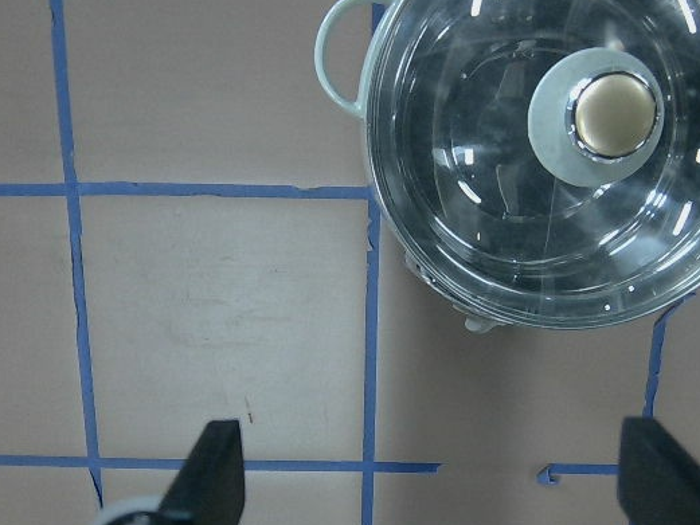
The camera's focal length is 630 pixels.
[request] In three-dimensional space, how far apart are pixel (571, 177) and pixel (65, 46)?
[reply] 0.385 meters
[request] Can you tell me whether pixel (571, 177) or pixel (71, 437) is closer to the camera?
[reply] pixel (571, 177)
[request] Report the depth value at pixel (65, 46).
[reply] 0.486 meters
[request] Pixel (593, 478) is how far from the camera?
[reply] 0.538 meters
